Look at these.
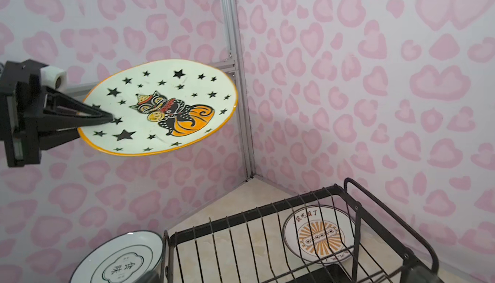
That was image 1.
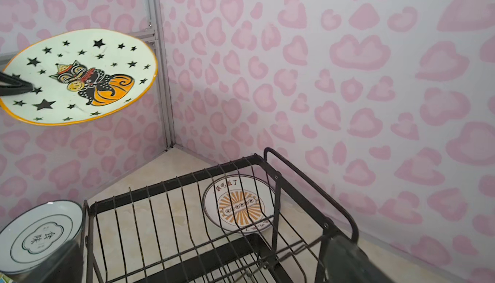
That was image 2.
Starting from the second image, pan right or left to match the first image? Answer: left
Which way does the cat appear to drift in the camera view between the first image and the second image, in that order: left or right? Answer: left
